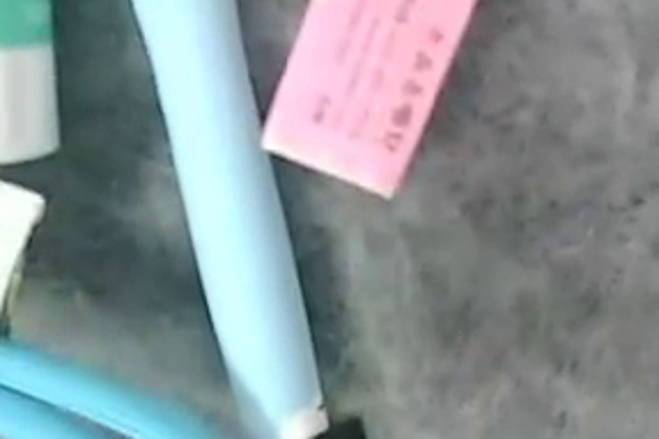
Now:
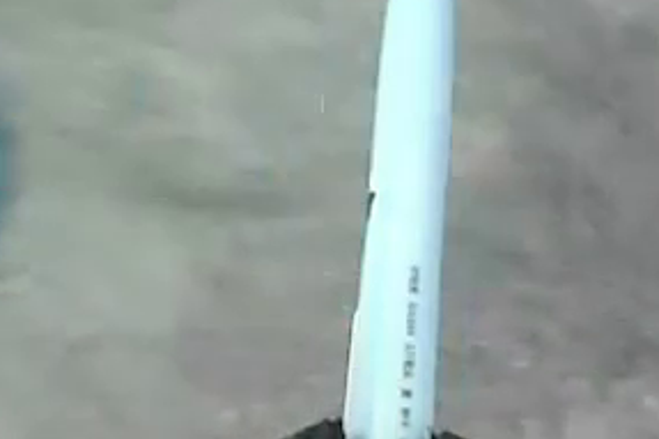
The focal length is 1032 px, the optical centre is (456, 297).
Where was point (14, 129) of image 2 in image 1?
out of view
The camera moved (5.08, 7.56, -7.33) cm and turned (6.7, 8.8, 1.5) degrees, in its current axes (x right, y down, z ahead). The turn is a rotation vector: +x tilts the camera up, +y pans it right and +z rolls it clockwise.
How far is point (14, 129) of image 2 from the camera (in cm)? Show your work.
Same point in image 1: out of view, so can't triangulate
Depth by eye ≈ 20.6 cm
